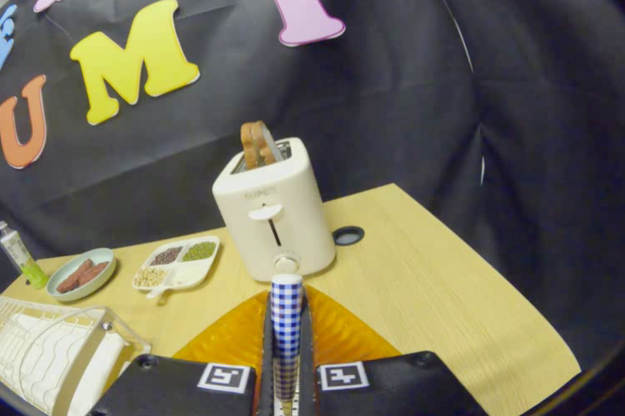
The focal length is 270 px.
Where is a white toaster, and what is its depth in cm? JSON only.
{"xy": [266, 195], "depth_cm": 29.2}
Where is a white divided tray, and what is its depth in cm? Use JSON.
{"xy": [184, 273], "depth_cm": 41.9}
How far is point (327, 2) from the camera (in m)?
0.50
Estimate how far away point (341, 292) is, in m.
0.30
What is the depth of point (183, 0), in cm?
47.3
